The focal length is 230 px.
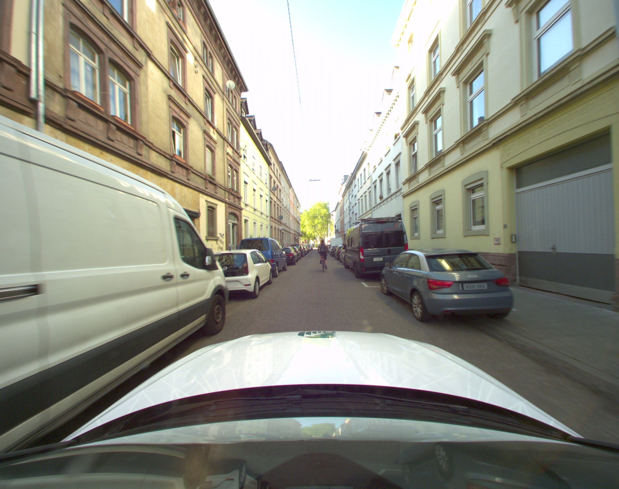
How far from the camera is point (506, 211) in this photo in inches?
274

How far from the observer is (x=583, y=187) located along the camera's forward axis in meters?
5.11

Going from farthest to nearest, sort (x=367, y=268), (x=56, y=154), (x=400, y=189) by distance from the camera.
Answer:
(x=400, y=189)
(x=367, y=268)
(x=56, y=154)

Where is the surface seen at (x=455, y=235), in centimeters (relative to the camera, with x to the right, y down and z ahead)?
(589, -32, 962)

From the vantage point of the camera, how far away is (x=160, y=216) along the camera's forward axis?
287 cm

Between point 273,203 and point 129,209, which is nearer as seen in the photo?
point 129,209

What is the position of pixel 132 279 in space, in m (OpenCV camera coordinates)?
(-1.77, 0.35, 2.26)

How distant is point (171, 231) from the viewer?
3.02 metres

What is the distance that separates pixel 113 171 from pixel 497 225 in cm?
930

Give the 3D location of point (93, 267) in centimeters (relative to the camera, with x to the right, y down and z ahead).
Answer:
(-182, 20, 191)

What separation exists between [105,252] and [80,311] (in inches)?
19.9

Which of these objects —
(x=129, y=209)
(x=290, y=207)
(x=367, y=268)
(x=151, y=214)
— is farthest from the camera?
(x=290, y=207)

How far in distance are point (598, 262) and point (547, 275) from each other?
1208mm

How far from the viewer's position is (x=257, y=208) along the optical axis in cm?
2328

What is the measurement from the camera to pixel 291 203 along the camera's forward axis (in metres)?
54.1

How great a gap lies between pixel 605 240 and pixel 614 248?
47 cm

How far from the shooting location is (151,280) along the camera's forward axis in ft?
8.30

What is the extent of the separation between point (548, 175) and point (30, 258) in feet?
29.9

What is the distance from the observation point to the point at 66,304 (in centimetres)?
165

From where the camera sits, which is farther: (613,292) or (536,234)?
(536,234)

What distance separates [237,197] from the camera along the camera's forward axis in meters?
18.0

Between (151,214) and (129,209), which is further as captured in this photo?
(151,214)

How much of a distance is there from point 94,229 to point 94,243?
0.12 meters
